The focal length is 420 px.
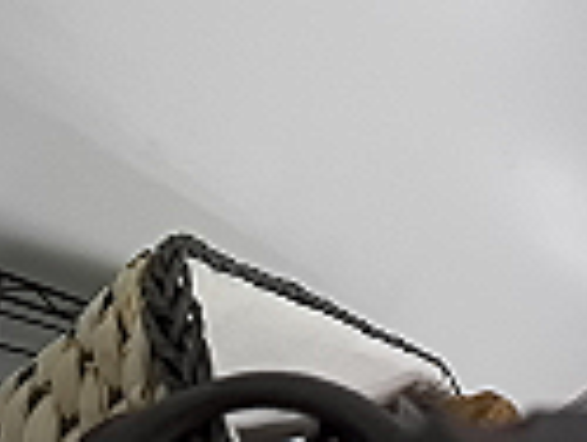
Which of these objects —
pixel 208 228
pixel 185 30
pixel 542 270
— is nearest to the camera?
pixel 185 30

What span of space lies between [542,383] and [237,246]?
103.2cm

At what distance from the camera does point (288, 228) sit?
49.2 cm

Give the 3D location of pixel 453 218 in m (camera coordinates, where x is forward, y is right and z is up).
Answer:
(0.587, 0.222, 0.003)

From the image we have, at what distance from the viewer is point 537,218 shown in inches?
25.68

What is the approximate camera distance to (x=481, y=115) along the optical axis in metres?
0.494

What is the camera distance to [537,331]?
0.898 meters

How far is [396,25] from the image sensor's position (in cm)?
39.3

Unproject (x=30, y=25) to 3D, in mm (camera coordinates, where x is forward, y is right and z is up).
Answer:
(292, -182, 135)

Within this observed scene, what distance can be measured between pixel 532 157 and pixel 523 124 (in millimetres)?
66

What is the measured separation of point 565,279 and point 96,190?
0.826 meters

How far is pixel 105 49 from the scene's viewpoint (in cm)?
31.8

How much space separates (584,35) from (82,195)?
55.9 centimetres

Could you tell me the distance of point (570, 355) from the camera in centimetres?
104.1

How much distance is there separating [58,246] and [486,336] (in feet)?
2.542

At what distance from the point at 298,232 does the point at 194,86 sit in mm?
211

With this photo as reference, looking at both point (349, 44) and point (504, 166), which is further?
point (504, 166)

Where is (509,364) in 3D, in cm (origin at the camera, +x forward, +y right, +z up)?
(95.6, 49.5, -32.9)

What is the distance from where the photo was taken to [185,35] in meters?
0.332

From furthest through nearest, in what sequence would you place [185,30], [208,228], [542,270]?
[542,270] → [208,228] → [185,30]

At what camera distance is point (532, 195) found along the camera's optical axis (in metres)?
0.615

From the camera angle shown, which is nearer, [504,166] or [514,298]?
[504,166]

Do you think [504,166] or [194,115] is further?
[504,166]
